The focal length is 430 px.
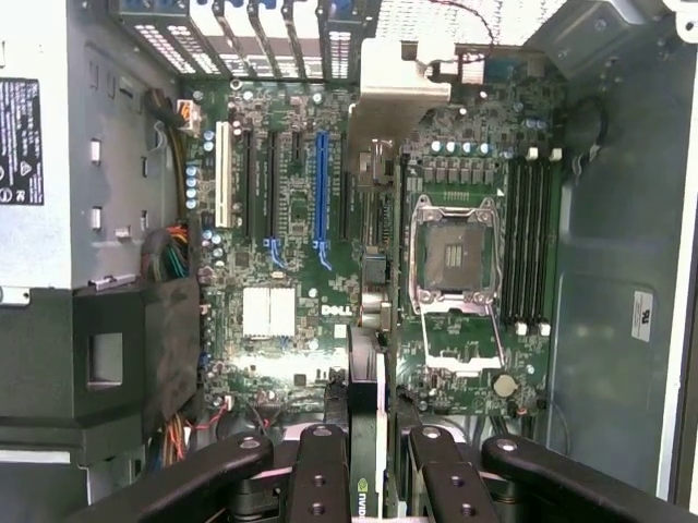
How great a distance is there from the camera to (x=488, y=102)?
363 millimetres

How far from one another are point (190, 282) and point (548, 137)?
319mm

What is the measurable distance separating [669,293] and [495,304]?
0.147 m

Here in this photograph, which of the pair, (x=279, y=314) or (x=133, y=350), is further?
(x=279, y=314)

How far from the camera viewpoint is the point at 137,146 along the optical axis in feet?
0.972

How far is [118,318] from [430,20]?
0.906ft

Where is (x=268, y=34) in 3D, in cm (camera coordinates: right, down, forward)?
(-5.1, -15.0, 27.5)

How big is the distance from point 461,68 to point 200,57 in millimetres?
198

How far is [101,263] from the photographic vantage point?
254 mm

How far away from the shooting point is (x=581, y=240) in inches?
13.37

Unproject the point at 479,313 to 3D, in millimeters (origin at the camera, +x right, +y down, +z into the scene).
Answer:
(114, 41, 373)

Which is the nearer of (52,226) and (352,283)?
(52,226)

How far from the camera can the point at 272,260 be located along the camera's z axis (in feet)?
1.214

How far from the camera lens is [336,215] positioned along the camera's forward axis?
36.7cm

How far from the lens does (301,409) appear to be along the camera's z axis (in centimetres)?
38.2

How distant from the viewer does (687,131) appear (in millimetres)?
225

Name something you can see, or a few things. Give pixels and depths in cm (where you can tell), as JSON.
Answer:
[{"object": "gpu", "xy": [366, 369]}, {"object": "motherboard", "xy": [283, 315], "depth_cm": 36.7}]

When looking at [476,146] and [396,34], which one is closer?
[396,34]
